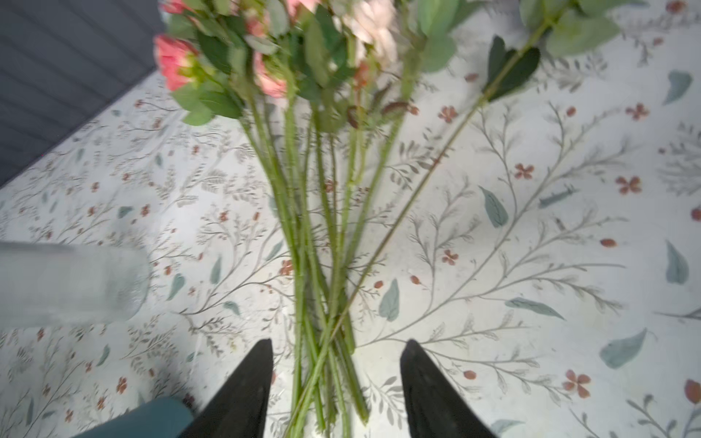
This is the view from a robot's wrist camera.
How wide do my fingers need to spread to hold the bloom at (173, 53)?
The bloom at (173, 53): about 4.6 cm.
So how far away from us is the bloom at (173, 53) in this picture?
Approximately 32.9 cm.
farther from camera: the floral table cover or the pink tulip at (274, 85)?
The pink tulip is the farther one.
